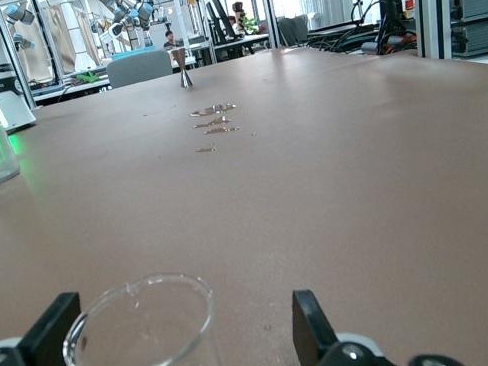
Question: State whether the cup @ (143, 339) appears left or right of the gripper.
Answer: Left

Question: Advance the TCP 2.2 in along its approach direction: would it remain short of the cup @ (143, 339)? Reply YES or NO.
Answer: NO

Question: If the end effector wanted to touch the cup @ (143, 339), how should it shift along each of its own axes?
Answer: Left 0.9 in / down 1.4 in / forward 1.0 in

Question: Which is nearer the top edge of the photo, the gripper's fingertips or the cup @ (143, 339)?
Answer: The gripper's fingertips

